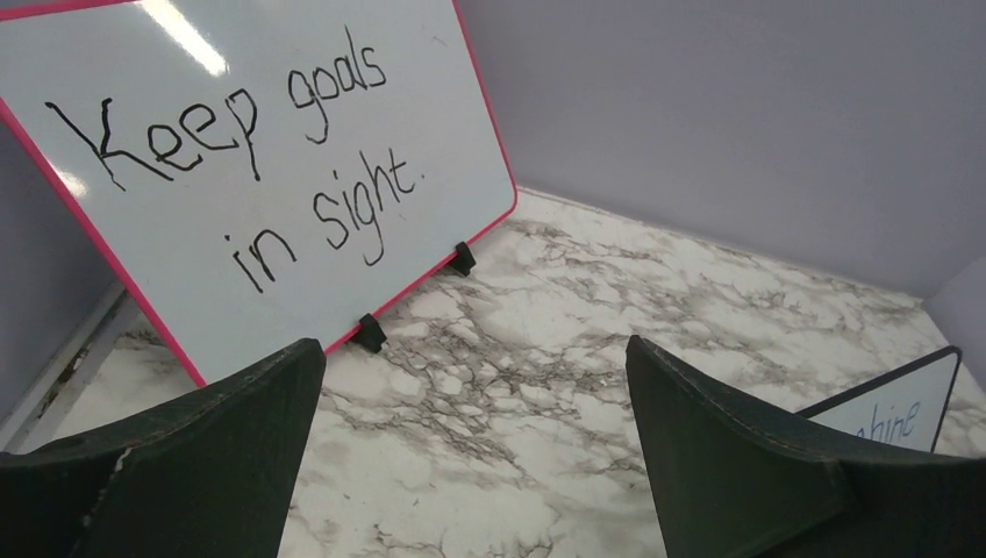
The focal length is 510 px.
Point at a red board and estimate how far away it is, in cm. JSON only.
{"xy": [266, 174], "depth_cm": 40.5}
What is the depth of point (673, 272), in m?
0.718
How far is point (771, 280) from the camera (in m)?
0.781
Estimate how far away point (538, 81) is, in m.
0.640
